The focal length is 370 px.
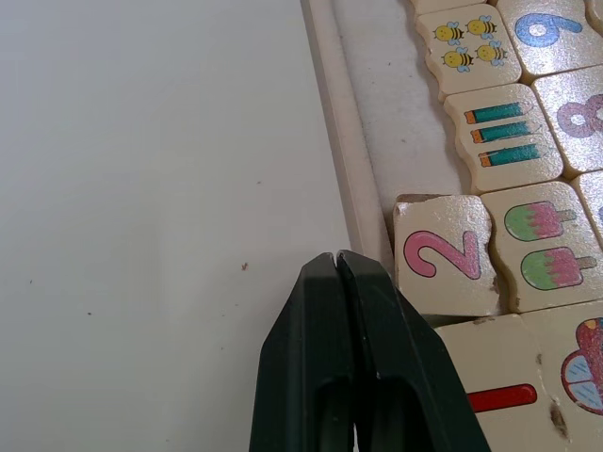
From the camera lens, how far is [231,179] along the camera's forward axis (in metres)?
0.126

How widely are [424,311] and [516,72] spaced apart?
0.086 metres

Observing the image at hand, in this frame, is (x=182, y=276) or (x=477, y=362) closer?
(x=477, y=362)

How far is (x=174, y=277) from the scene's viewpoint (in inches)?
4.60

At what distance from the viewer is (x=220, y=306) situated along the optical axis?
0.112 m

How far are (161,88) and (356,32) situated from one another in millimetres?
77

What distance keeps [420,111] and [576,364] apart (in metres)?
0.086

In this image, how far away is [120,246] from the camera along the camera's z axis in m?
0.122

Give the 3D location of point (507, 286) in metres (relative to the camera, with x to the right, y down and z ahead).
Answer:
(0.057, 0.017, 0.103)

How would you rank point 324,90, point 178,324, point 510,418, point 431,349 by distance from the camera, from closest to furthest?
point 431,349 → point 510,418 → point 178,324 → point 324,90

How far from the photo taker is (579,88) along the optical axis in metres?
0.118

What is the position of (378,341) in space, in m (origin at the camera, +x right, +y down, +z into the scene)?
(0.013, 0.020, 0.064)

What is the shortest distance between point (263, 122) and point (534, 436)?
0.120 m

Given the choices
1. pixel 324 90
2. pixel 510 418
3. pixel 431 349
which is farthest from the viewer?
pixel 324 90

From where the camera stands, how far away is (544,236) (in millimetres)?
105

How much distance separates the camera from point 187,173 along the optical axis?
0.421ft

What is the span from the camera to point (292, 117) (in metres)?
0.131

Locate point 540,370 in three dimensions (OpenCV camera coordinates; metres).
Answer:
(0.061, 0.037, 0.094)

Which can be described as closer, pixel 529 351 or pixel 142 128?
pixel 529 351

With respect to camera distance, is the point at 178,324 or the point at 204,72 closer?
the point at 178,324

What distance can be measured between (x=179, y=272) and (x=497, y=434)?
0.322 ft

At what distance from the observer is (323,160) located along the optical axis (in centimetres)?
12.4

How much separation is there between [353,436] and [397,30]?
5.28 inches
